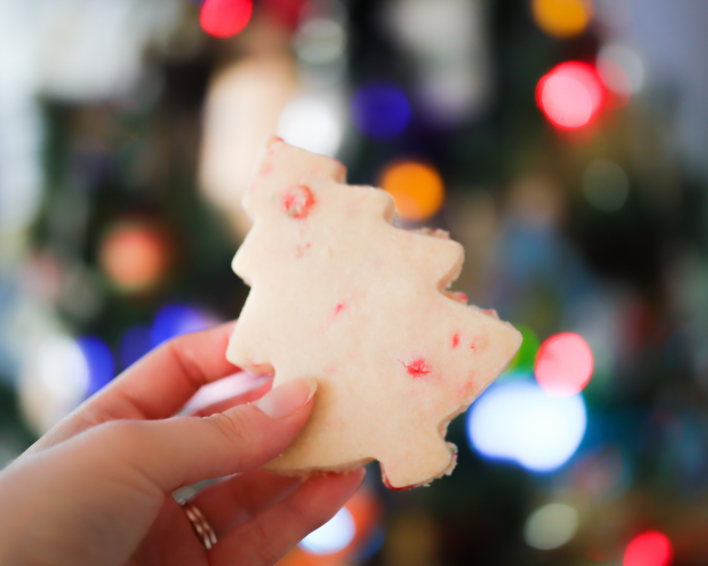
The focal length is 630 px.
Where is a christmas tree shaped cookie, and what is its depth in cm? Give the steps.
Location: (360, 322)
Opposite edges: (266, 143), (442, 475)
Span in the image = sqrt((442 - 266)**2 + (475 - 143)**2) = 376 px
True span ~ 8.7 cm
Distance from the camera = focal length * true span / span in the image = 630 * 8.7 / 376 = 14.6 cm
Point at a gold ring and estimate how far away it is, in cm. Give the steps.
Location: (200, 526)
Opposite edges: (186, 503), (212, 545)
Span in the image = sqrt((212 - 186)**2 + (545 - 503)**2) = 49 px
True span ~ 1.3 cm
Distance from the camera = focal length * true span / span in the image = 630 * 1.3 / 49 = 16.7 cm
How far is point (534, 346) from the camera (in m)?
0.220
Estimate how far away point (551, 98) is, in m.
0.216
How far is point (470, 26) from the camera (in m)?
0.223
